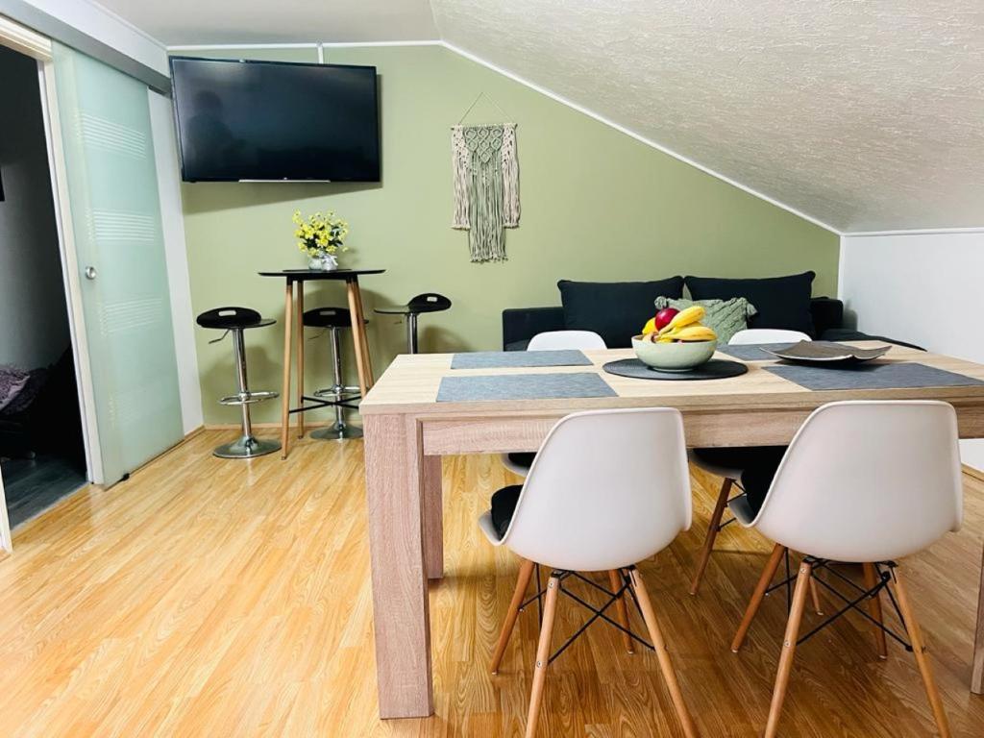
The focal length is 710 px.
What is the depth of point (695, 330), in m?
1.939
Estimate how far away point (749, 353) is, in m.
2.402
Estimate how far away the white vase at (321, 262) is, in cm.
427.3
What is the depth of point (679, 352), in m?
1.966
